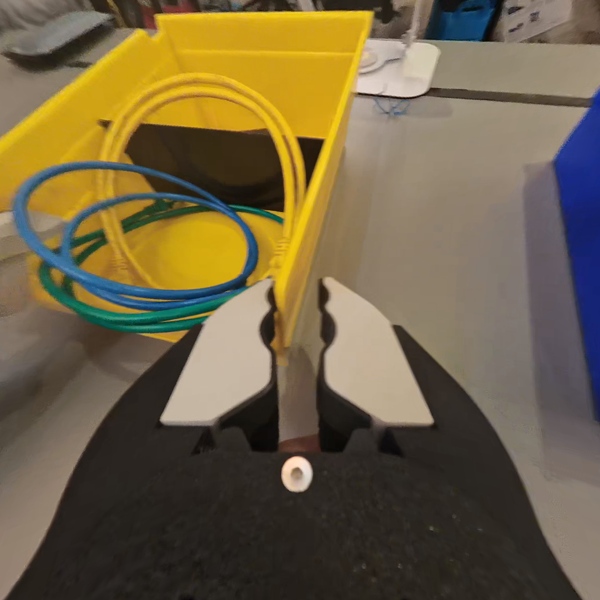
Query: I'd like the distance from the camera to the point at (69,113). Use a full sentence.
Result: Along the camera's viewing axis, the point at (69,113) is 189 millimetres out.
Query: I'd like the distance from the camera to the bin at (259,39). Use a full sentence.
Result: Along the camera's viewing axis, the bin at (259,39) is 244 millimetres out.
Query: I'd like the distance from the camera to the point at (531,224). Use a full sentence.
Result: Along the camera's viewing axis, the point at (531,224) is 227 millimetres out.
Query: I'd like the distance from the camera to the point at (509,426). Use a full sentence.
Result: Along the camera's viewing axis, the point at (509,426) is 156 millimetres out.
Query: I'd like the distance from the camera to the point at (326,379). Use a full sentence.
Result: Along the camera's viewing axis, the point at (326,379) is 73 millimetres out.
